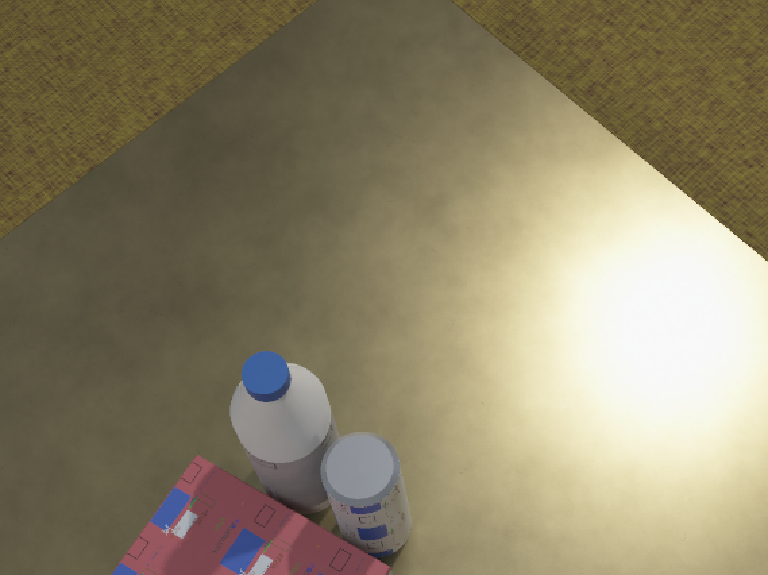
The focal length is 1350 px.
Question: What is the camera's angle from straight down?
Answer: 27°

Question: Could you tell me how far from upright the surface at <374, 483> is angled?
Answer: 90°

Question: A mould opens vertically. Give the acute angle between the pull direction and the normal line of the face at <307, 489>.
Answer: 90°

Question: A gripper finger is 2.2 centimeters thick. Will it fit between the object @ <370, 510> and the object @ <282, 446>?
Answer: no

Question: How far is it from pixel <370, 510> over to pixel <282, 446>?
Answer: 7.3 centimeters

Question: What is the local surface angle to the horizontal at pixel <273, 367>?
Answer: 0°

